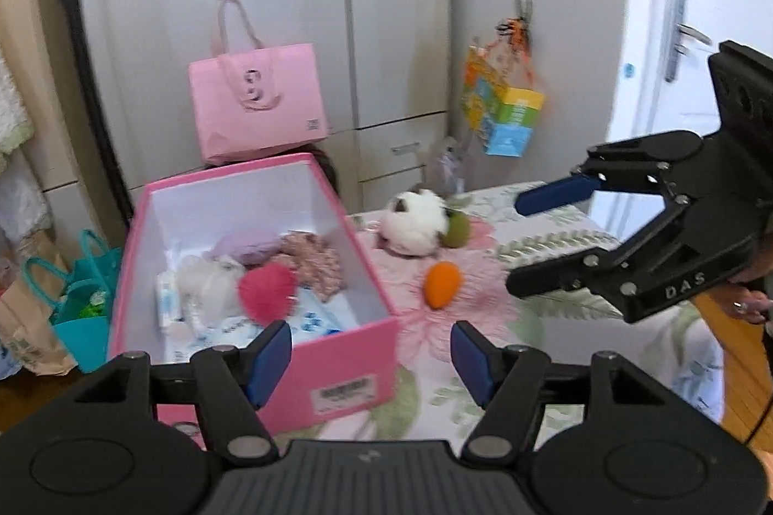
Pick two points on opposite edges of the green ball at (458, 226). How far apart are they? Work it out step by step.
True size ≈ 4.6 cm
Opposite edges: (454, 248), (462, 211)
Size in the image = √((462 - 454)² + (248 - 211)²) = 38 px
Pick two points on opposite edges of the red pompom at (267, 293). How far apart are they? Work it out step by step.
True size ≈ 5.7 cm
Opposite edges: (241, 304), (297, 282)
Size in the image = √((297 - 241)² + (304 - 282)²) = 60 px
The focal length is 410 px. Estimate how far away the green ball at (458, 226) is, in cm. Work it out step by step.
Depth = focal length · true size / size in the image = 410 · 4.6 / 38 = 49.6 cm
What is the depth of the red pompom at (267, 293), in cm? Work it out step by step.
Depth = focal length · true size / size in the image = 410 · 5.7 / 60 = 39.0 cm
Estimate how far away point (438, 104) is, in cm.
131.0
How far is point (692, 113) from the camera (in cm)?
78.3
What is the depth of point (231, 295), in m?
0.394
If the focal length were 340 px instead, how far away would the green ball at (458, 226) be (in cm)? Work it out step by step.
Depth = focal length · true size / size in the image = 340 · 4.6 / 38 = 41.2 cm
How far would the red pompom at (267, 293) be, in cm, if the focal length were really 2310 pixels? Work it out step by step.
Depth = focal length · true size / size in the image = 2310 · 5.7 / 60 = 219.4 cm
